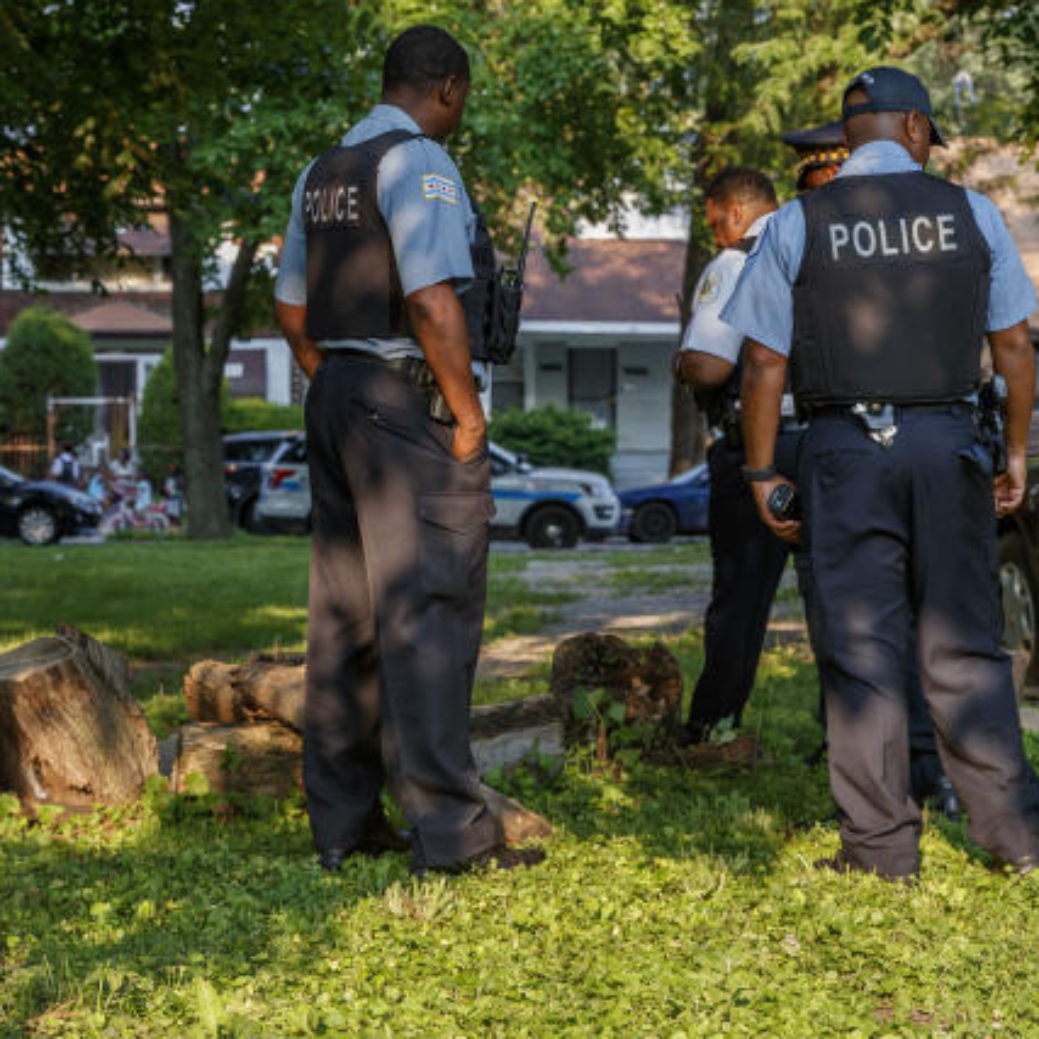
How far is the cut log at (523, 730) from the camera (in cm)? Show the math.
Edge pixels: (470, 743), (564, 726)
True size: about 30.6 cm
Size in the image = sqrt((564 - 470)^2 + (743 - 726)^2) = 96 px
Focal length: about 2000 px
Depth = focal length * true size / size in the image = 2000 * 30.6 / 96 = 637.5 cm
